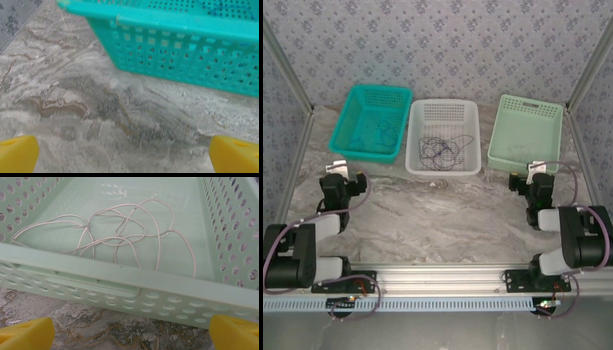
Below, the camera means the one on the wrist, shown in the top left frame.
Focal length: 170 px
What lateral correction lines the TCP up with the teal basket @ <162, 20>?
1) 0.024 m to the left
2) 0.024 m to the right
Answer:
2
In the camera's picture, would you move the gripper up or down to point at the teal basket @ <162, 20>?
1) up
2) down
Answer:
1
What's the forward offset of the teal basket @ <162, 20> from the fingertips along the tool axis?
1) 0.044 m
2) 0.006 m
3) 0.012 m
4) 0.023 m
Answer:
1
